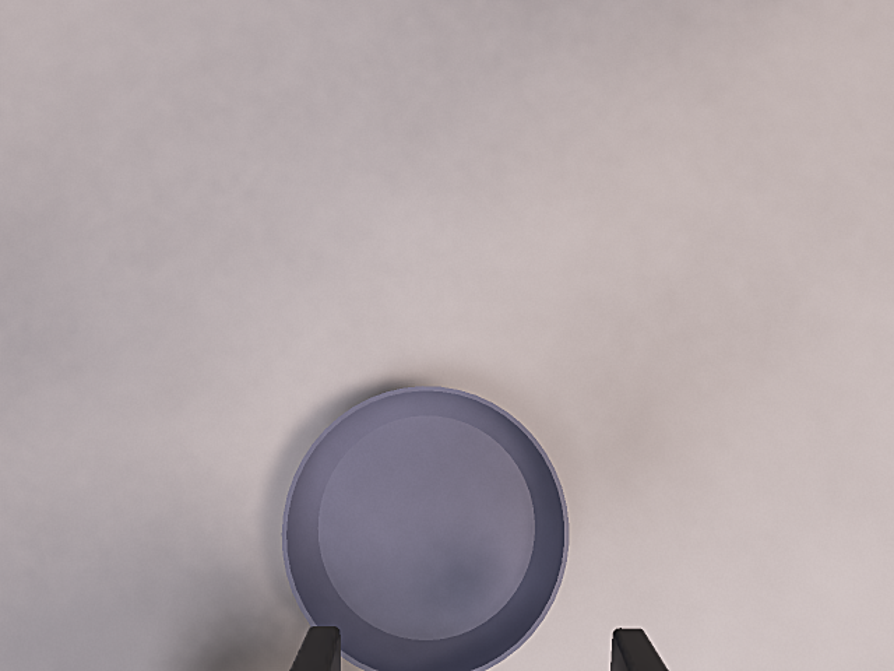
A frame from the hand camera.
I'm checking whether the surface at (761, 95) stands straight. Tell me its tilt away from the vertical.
Approx. 90°
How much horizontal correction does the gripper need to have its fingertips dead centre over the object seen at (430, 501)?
Approx. 0.030 m
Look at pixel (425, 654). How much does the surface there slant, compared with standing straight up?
Approx. 36°
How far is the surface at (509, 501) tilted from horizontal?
Approx. 0°
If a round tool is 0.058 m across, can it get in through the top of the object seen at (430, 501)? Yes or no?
Yes
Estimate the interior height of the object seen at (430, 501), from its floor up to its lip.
Approx. 0.016 m
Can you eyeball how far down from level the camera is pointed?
Approx. 80°
